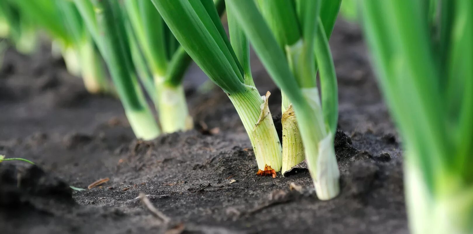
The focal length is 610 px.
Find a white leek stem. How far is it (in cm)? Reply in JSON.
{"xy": [318, 147], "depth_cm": 37.8}
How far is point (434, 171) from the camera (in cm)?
31.5
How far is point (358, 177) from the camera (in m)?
0.383
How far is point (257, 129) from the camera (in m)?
0.473
